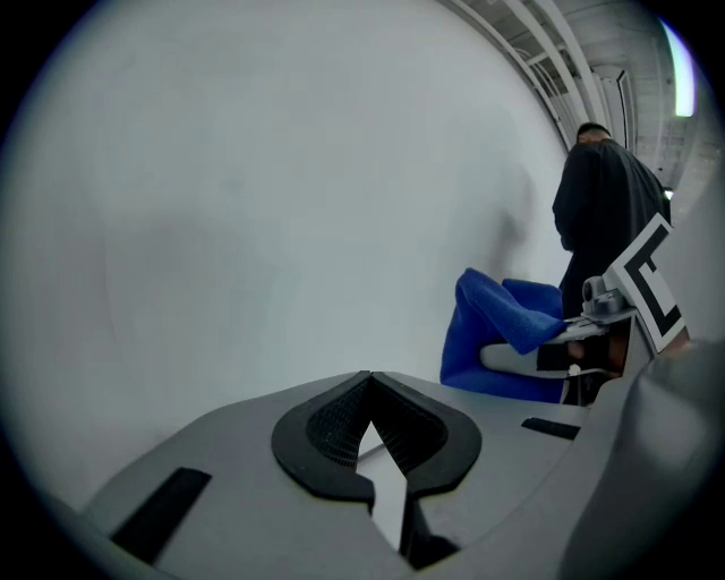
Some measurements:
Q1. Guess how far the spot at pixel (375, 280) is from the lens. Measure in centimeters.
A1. 39.0 cm

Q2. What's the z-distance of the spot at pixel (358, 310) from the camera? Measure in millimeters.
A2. 393 mm

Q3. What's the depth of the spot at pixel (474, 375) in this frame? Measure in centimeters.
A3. 12.9 cm

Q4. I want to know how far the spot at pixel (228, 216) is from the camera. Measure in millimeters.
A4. 251 mm

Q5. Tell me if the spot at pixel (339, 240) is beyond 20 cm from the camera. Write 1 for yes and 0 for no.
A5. 1

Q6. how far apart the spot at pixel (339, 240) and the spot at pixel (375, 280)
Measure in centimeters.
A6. 12.1 cm

